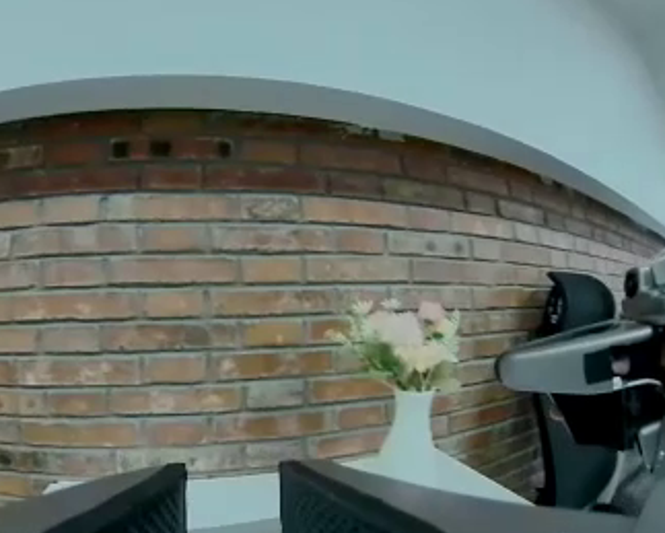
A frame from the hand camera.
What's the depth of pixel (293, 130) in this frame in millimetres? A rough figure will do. 604
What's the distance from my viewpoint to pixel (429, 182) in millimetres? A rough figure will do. 729
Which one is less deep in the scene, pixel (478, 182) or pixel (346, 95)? pixel (346, 95)
